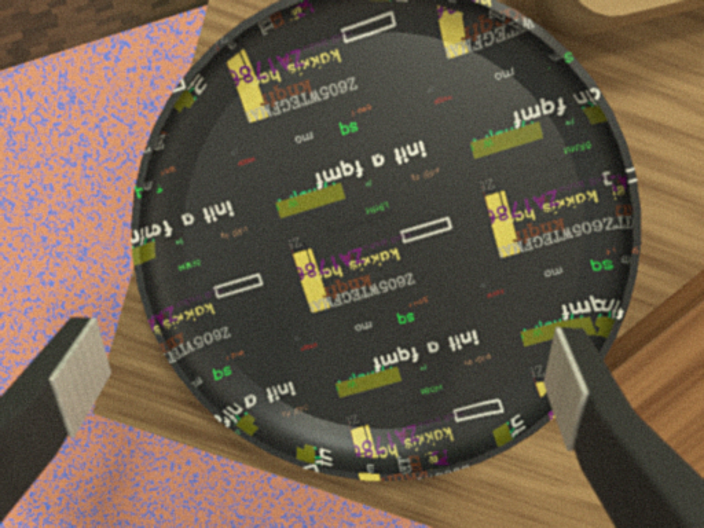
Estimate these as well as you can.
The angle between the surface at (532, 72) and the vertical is 58 degrees.
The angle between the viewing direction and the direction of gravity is 11 degrees.
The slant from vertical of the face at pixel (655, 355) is 90 degrees.
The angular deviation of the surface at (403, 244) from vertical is 90 degrees.
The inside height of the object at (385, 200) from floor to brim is 11 mm.
